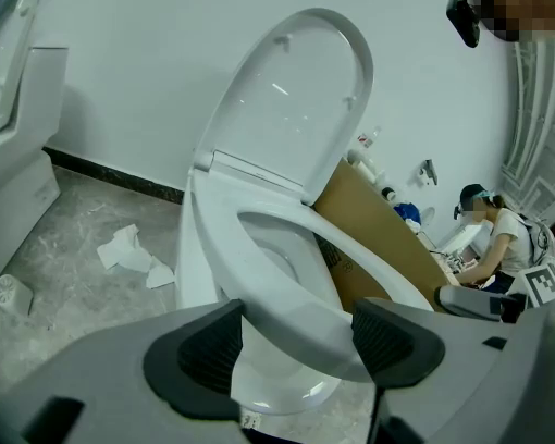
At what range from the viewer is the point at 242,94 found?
32.7cm

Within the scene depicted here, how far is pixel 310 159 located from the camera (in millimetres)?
499

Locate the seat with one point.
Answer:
[278, 293]

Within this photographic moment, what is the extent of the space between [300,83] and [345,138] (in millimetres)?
214

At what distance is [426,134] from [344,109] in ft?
2.80

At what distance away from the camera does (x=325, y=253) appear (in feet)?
1.60

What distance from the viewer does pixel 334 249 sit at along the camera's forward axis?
18.21 inches

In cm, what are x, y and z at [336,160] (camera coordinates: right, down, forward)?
(18.6, -19.7, 48.2)

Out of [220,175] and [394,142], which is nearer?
[220,175]

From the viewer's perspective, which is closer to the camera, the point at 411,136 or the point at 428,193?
the point at 411,136

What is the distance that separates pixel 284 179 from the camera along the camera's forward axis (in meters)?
0.51

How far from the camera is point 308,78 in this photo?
34.5 centimetres

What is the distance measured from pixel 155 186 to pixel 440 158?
6.415 ft

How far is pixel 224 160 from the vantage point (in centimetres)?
39.3

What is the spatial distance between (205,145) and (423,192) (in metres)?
1.71

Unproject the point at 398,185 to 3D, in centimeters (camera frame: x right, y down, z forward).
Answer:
(91.6, -27.9, 103.8)

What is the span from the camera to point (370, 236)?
1.256 feet
